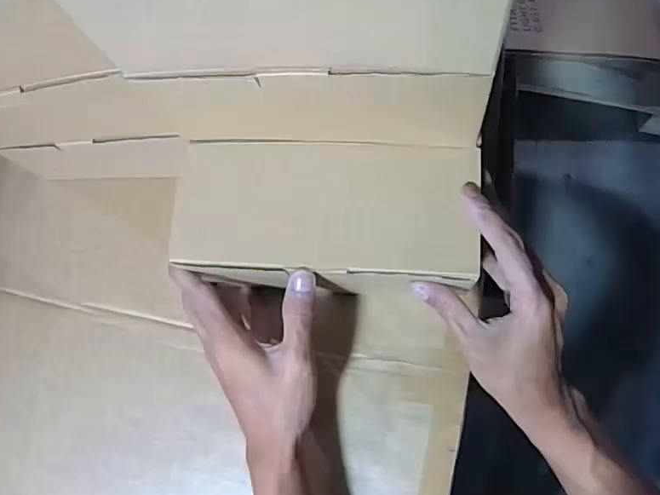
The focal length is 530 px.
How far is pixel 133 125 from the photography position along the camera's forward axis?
0.388 metres

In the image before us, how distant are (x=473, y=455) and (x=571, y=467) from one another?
1075mm

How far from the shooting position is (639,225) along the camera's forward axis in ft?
3.849

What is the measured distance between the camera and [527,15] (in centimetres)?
100.1

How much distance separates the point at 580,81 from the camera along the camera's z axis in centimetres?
105.0

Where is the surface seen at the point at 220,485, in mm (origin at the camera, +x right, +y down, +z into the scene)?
(-97, 204, 415)

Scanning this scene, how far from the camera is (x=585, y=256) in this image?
3.833 feet

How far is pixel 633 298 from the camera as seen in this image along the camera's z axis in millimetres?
1145

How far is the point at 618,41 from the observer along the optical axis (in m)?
0.987

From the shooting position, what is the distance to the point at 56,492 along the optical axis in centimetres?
42.9

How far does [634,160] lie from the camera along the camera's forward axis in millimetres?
1210

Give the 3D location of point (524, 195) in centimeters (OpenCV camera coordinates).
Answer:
(47.9, -13.0, 123.3)

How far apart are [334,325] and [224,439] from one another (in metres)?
0.139

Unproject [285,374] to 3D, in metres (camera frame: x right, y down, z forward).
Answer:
(-0.030, 0.083, 0.338)
